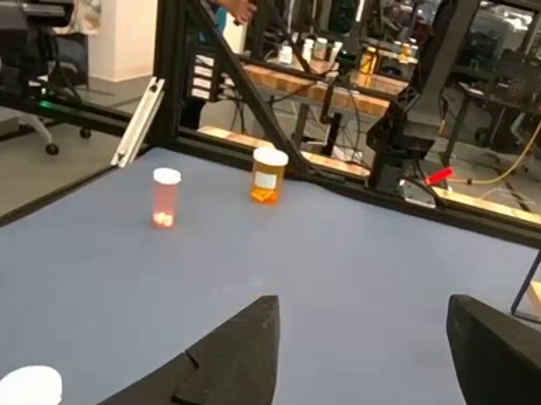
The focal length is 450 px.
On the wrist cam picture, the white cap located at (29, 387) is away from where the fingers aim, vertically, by 0.08 meters down.
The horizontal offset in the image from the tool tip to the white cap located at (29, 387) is 0.15 meters to the left.
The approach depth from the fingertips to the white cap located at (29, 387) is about 0.07 meters.
